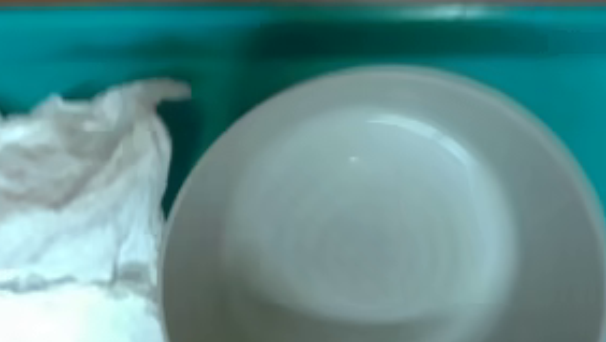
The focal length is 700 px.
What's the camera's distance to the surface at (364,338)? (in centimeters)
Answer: I'd say 23.9 cm.
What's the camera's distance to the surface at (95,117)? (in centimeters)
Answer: I'd say 19.8 cm.
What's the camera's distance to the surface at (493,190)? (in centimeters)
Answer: I'd say 22.5 cm.
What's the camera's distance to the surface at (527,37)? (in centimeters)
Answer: I'd say 22.0 cm.
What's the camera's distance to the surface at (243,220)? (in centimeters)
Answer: I'd say 22.7 cm.
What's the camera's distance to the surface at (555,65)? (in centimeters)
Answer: I'd say 22.7 cm.
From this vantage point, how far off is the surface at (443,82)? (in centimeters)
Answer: The surface at (443,82) sits about 18.2 cm away.
